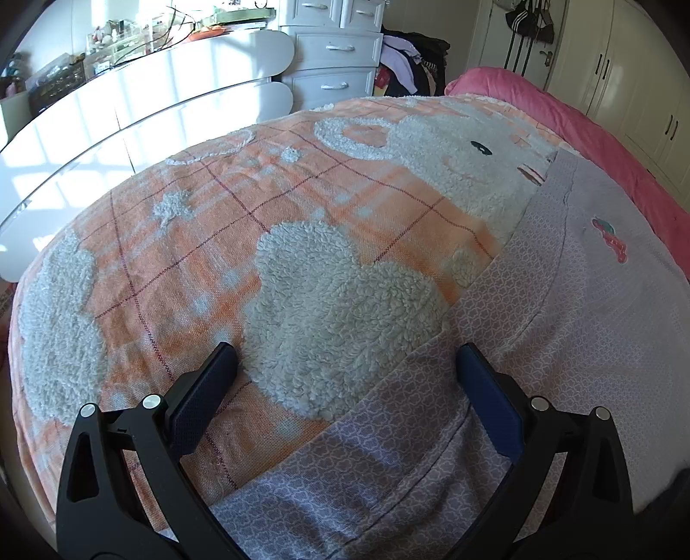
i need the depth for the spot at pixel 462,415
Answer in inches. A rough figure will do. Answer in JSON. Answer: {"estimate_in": 3}
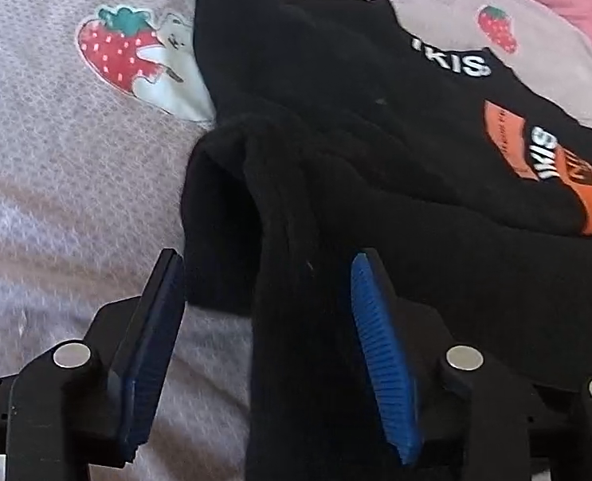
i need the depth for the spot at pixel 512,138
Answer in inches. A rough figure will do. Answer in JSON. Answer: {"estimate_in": 14}
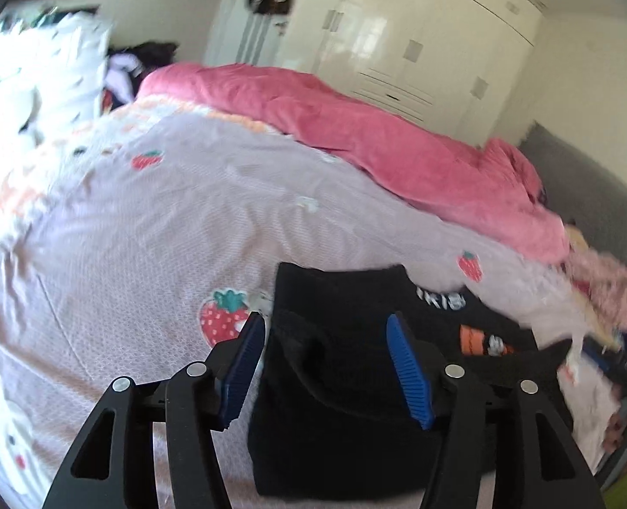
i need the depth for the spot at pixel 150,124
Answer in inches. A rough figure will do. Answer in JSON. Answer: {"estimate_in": 18}
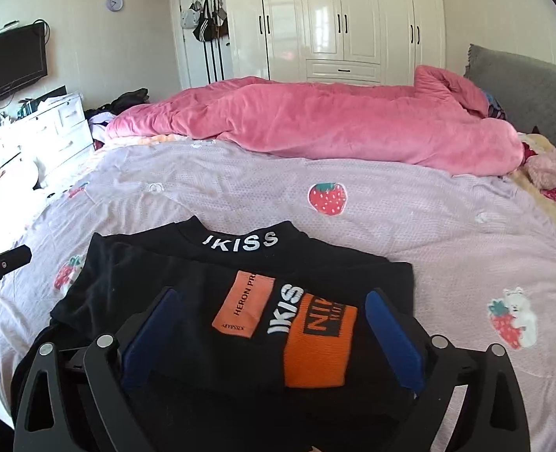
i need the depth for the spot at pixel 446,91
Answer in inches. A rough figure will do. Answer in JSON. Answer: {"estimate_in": 29}
